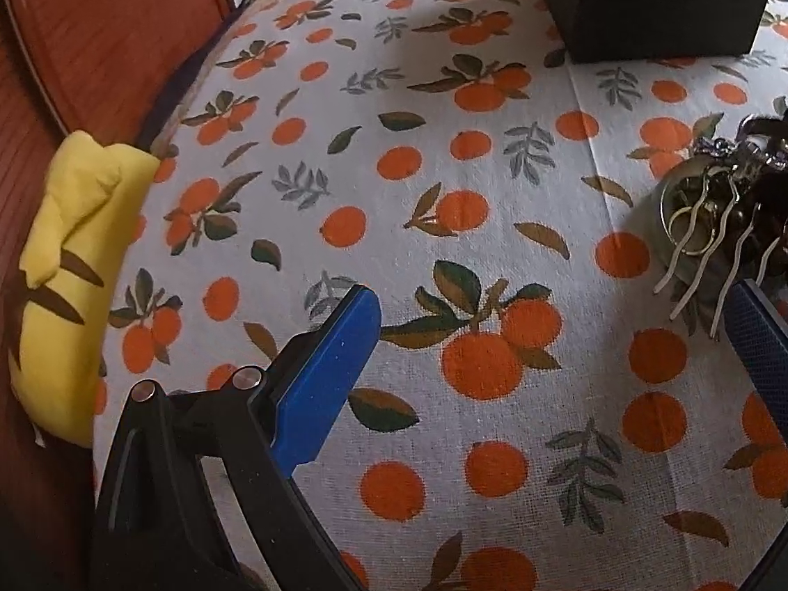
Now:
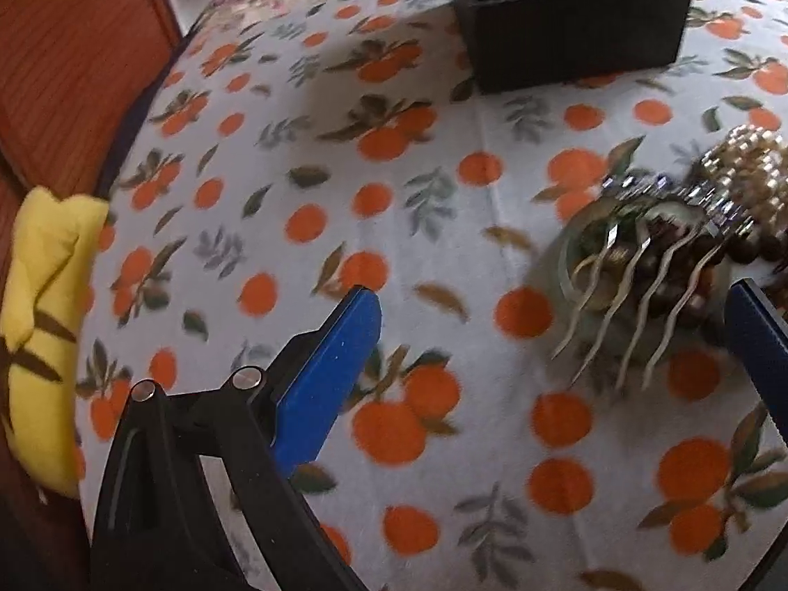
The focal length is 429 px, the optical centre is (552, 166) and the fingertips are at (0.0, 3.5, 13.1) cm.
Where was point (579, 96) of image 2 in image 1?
[664, 73]
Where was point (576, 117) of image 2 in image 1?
[663, 90]
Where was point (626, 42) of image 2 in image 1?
[707, 29]
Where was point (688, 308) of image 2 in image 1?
[775, 257]
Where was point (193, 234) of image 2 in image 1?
[270, 168]
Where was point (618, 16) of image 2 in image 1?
[703, 3]
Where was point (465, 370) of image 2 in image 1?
[566, 304]
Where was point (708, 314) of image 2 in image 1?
out of view
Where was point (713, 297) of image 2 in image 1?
out of view
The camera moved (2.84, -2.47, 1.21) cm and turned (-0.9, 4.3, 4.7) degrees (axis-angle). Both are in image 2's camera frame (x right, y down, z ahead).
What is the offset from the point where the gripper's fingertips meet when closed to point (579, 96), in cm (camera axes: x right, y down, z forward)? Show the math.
Same point in image 1: (664, 73)
Lens distortion: too large to triangulate
Depth: about 23.8 cm
Right of the camera = (x - centre x) * depth / focal length = (579 - 552) * 23.8 / 429 = 1.5 cm
Down from the camera = (y - centre y) * depth / focal length = (96 - 166) * 23.8 / 429 = -3.9 cm
Offset = (right, down, depth) - fingertips = (1.5, -3.9, 23.8) - (0.0, 3.5, 13.1) = (1.5, -7.4, 10.7) cm
Is that point where the fingertips would close? no
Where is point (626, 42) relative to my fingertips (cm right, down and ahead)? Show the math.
Same point in image 1: (707, 29)
Lens distortion: too large to triangulate
Depth: about 23.7 cm
Right of the camera: about 4.2 cm
Down from the camera: about -7.1 cm
Offset = (right, down, depth) - fingertips = (4.2, -7.1, 23.7) - (0.0, 3.5, 13.1) = (4.2, -10.6, 10.6) cm
Is that point where the fingertips would close? no
